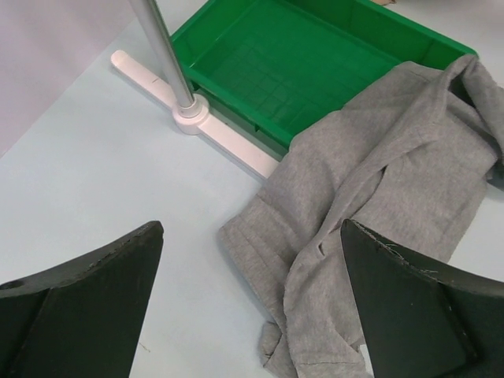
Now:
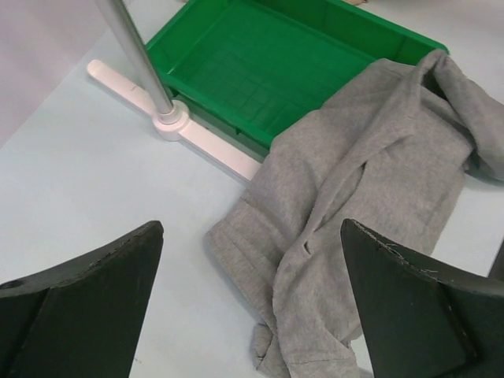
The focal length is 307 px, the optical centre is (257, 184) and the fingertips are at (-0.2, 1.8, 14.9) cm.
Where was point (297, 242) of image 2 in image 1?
[312, 243]
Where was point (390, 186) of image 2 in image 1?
[409, 191]
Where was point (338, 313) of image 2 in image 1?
[349, 317]
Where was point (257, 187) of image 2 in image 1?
[273, 185]
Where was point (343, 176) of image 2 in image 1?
[362, 179]
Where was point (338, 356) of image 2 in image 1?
[347, 359]
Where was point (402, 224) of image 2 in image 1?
[419, 230]
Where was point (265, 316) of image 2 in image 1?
[275, 315]
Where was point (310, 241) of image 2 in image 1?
[325, 242]
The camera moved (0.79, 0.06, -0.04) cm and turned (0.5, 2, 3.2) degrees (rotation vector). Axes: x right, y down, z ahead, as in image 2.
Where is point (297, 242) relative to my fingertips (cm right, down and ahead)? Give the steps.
In image 1: (312, 243)
Lens distortion: small
With the camera's turn undone = (312, 243) rotated by (-0.5, -2, -3.2) degrees = (304, 243)
Shift in x = 304 - 297 = 7 px, too small to triangulate
Depth by eye: about 34.0 cm
Right of the camera = (x - centre x) * depth / focal length = (297 - 257) * 34.0 / 307 = 4.4 cm
Down from the camera = (y - centre y) * depth / focal length = (242 - 184) * 34.0 / 307 = 6.4 cm
Offset = (right, down, depth) - fingertips = (4.4, 6.4, 34.0) - (-0.2, 1.8, 14.9) = (4.6, 4.6, 19.1) cm
Would the fingertips close on that exact spot? no
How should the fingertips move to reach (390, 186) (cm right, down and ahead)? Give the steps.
In image 1: (409, 191)
Lens distortion: small
With the camera's turn undone = (409, 191) rotated by (-0.5, -2, -3.2) degrees = (396, 185)
Shift in x = 396 - 390 = 6 px, too small to triangulate
Depth by eye: about 35.4 cm
Right of the camera = (x - centre x) * depth / focal length = (390 - 257) * 35.4 / 307 = 15.3 cm
Down from the camera = (y - centre y) * depth / focal length = (186 - 184) * 35.4 / 307 = 0.2 cm
Offset = (right, down, depth) - fingertips = (15.3, 0.2, 35.4) - (-0.2, 1.8, 14.9) = (15.5, -1.6, 20.5) cm
Would the fingertips close on that exact spot? no
